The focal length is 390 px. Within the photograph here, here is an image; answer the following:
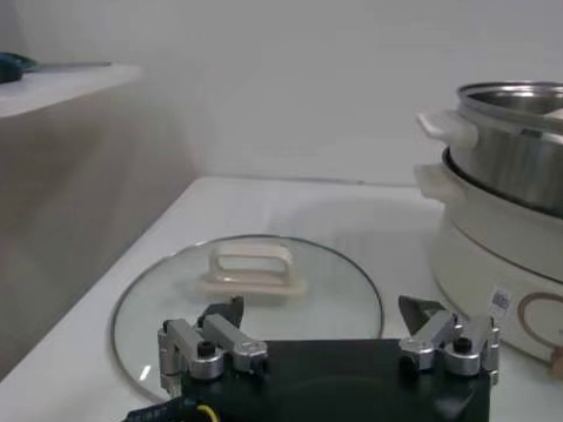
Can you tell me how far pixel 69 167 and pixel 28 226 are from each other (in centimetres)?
19.5

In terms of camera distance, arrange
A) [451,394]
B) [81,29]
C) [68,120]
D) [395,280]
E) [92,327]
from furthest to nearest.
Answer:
1. [68,120]
2. [81,29]
3. [395,280]
4. [92,327]
5. [451,394]

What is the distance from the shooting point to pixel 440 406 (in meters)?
0.132

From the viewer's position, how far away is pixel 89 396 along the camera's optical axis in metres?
0.328

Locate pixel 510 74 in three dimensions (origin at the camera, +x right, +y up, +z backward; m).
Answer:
(0.387, 0.230, -0.627)

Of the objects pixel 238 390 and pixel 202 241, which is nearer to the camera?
pixel 238 390

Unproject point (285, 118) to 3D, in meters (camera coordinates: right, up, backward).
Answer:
(0.008, 0.170, -0.711)

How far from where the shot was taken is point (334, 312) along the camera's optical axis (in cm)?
41.0

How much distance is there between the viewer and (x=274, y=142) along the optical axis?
0.733 meters

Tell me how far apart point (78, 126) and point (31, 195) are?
0.210 metres

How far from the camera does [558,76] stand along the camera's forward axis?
61.7cm

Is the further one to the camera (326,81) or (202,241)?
(326,81)

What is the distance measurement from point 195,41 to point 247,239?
372 millimetres

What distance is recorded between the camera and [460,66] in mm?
633

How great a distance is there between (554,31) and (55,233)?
1045mm

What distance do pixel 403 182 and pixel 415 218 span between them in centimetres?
13.5

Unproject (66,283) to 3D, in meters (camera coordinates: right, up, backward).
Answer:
(-0.515, -0.175, -0.949)

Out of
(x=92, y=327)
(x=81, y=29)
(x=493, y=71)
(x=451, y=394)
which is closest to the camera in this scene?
(x=451, y=394)

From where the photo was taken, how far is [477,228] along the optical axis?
0.354m

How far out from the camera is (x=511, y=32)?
60.0 centimetres

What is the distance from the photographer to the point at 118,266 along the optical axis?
0.497 m

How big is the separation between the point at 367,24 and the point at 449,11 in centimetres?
13.1

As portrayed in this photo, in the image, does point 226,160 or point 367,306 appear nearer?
point 367,306
